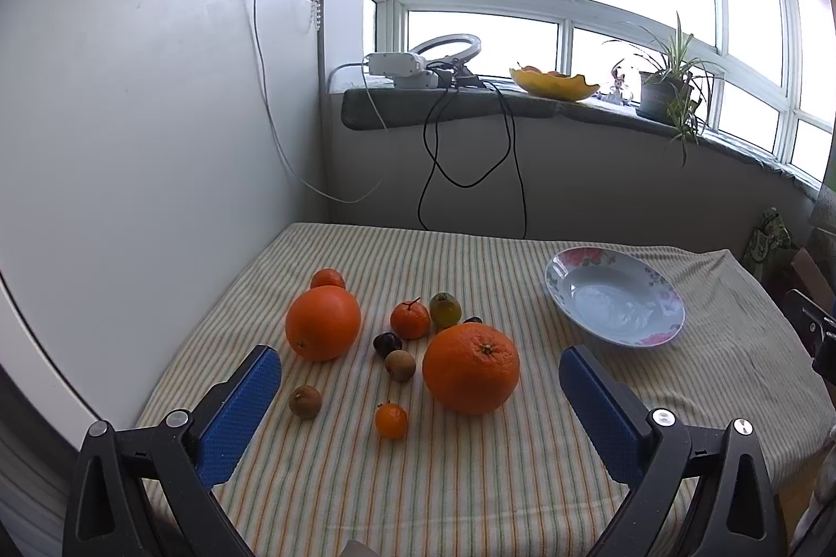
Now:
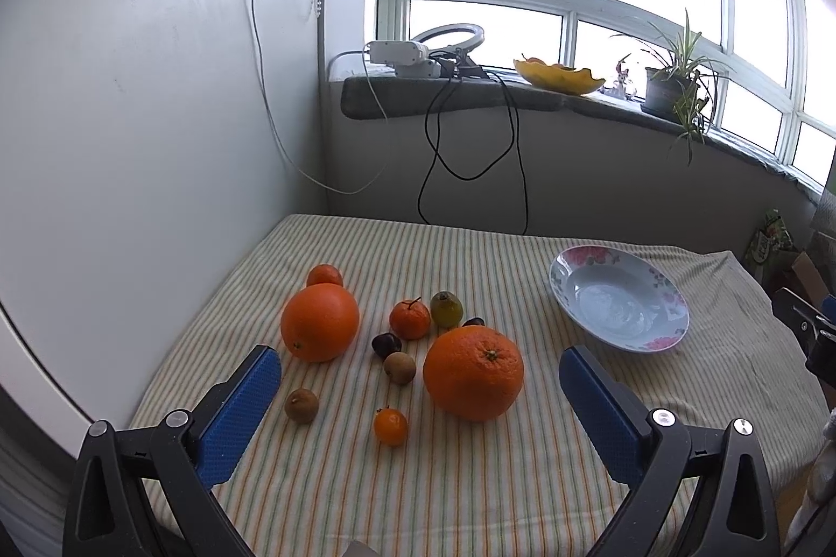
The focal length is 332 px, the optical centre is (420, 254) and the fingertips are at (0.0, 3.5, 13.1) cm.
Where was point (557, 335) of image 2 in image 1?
[553, 332]
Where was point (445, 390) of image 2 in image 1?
[443, 385]
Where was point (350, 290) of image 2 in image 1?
[352, 293]
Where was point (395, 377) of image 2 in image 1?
[396, 374]
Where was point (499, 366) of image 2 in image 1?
[494, 360]
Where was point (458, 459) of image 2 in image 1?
[457, 452]
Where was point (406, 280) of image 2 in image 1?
[406, 283]
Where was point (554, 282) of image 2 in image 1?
[550, 282]
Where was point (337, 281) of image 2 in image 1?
[340, 284]
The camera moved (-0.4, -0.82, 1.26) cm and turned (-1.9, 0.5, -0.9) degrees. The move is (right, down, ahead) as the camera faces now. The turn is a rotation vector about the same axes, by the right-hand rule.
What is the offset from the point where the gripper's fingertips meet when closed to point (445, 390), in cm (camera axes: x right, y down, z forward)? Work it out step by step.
Match in image 1: (443, 385)
Lens distortion: too large to triangulate
Estimated depth: about 21.2 cm
Right of the camera: about 1.7 cm
Down from the camera: about 9.3 cm
Offset = (right, down, depth) - fingertips = (1.7, 9.3, 21.2) - (0.0, 3.5, 13.1) = (1.7, 5.8, 8.1) cm
Between the fingers? no
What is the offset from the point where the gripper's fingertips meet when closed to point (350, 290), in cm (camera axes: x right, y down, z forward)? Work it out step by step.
Match in image 1: (352, 293)
Lens distortion: small
With the camera's turn undone = (352, 293) rotated by (1.9, -0.5, 0.9) degrees = (349, 281)
Shift in y = 281 - 290 = -9 px, too small to triangulate
Estimated depth: about 35.6 cm
Right of the camera: about -7.7 cm
Down from the camera: about 4.0 cm
Offset = (right, down, depth) - fingertips = (-7.7, 4.0, 35.6) - (0.0, 3.5, 13.1) = (-7.7, 0.5, 22.5) cm
Between the fingers? no
